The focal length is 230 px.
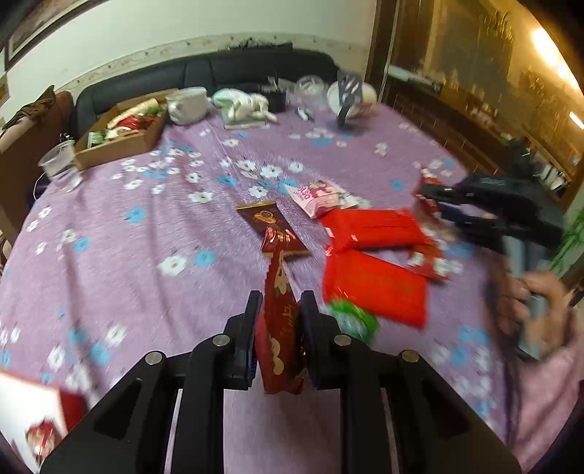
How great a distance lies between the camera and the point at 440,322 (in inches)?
6.41

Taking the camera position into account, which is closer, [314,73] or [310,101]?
[310,101]

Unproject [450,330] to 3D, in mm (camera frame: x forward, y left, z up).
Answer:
(156, -161, -87)

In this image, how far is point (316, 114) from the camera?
0.440 meters

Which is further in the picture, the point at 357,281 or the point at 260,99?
the point at 260,99

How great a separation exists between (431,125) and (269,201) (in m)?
1.087

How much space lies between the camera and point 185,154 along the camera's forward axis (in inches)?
11.80

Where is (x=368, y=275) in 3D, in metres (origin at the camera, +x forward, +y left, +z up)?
(0.177, -0.073, -0.030)

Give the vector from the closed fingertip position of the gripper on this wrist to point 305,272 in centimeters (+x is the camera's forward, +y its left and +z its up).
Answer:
(6.2, -2.1, 0.6)

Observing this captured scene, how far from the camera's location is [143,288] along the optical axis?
168mm

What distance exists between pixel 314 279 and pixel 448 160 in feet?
1.336

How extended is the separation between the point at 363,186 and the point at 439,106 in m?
0.973

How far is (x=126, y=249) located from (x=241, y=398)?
0.576 feet

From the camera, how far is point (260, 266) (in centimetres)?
19.2

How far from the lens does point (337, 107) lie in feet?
1.349

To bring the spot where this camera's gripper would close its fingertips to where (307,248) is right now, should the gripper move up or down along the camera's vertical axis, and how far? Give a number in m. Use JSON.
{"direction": "up", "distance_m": 0.026}

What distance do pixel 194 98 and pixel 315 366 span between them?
461 mm

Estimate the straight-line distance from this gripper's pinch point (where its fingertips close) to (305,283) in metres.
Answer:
0.059

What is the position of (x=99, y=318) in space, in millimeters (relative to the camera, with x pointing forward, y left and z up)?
(142, 161, -70)

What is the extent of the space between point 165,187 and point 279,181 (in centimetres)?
14.3

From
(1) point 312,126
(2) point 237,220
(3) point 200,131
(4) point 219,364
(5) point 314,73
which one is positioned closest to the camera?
(4) point 219,364

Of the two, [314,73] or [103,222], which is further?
[314,73]

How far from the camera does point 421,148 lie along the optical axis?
0.372 meters

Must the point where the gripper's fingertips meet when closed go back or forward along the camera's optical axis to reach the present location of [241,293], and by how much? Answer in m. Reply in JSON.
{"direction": "forward", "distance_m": 0.045}

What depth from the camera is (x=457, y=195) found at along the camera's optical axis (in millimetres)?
177

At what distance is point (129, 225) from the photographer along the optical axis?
0.689ft

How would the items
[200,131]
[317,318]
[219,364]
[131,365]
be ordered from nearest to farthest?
[219,364]
[317,318]
[131,365]
[200,131]
